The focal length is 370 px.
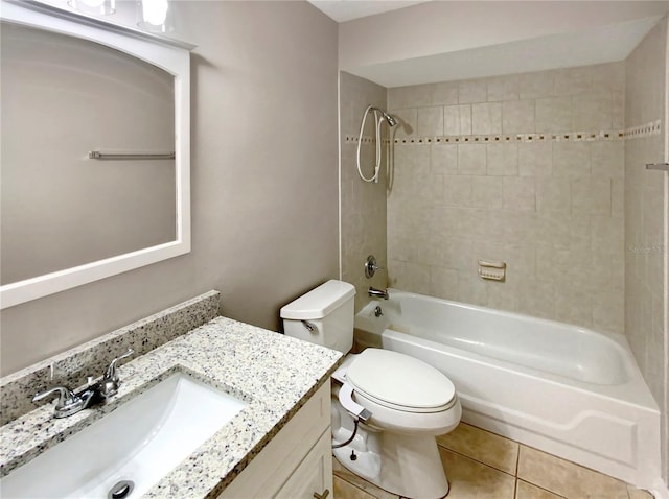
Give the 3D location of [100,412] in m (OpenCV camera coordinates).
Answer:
(-0.58, 0.41, 0.91)

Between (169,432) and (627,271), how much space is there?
2.47 m

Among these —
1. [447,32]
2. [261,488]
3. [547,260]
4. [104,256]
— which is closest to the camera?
[261,488]

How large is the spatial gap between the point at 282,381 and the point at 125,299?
579mm

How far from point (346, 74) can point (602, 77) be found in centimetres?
148

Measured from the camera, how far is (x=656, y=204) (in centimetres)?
158

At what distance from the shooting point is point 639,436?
5.39 feet

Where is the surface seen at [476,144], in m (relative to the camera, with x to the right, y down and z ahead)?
(0.98, -0.73, 2.53)

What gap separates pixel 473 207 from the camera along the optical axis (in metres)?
2.61

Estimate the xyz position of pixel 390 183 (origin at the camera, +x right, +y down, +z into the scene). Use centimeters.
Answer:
(44, -52, 288)

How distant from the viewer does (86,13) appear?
98cm

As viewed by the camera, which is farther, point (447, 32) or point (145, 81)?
point (447, 32)

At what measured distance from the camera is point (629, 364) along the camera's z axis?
196cm

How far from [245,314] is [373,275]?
4.20 feet

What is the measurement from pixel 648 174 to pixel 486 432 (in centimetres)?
152

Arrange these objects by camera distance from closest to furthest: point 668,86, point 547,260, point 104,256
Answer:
point 104,256 < point 668,86 < point 547,260

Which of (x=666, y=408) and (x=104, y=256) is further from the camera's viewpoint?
(x=666, y=408)

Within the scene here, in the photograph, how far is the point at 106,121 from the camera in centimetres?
108

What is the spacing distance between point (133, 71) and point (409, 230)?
7.06 ft

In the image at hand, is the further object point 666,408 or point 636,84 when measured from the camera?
point 636,84

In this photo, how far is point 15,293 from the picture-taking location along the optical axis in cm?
89

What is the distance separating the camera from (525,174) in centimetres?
241

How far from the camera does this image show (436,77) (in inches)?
95.0
